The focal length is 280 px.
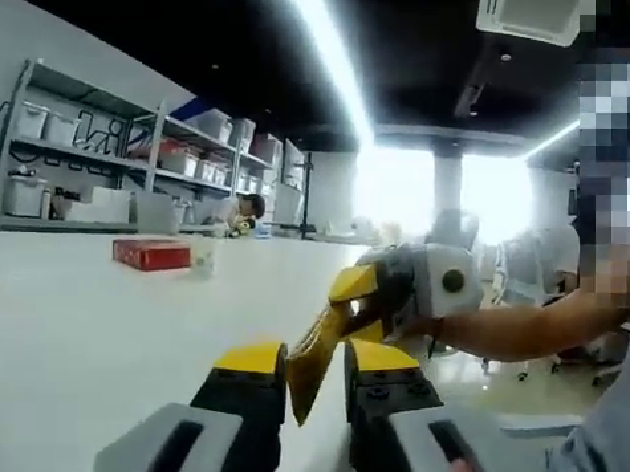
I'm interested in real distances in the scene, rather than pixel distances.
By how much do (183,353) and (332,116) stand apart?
4588 millimetres

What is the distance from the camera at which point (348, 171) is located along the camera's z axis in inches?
197.19

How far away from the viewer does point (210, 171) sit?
316.0 cm

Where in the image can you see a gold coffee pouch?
[317, 341]

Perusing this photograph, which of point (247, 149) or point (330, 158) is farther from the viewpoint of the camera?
point (330, 158)

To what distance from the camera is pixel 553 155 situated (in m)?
3.769

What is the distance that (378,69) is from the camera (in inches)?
109.66

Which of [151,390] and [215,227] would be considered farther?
[215,227]

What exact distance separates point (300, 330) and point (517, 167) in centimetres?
550.1

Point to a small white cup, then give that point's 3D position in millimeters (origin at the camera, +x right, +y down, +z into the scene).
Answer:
(204, 257), at (-230, 48, 558)

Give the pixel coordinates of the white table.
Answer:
[69, 330]

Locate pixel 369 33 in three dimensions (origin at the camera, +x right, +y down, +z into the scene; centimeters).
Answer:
(50.4, -190.6, 213.3)

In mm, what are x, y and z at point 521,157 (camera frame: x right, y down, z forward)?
(3860, -1398, 4061)

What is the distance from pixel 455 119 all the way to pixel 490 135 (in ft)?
2.555

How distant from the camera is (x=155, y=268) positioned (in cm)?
53.7

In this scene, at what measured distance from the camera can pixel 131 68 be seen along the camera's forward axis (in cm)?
211.8

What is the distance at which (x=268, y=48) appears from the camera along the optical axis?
2.467m

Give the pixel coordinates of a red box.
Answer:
[150, 252]

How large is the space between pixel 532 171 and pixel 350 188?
357.8 cm

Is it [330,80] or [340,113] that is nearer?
[330,80]

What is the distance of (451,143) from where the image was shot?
448.1cm
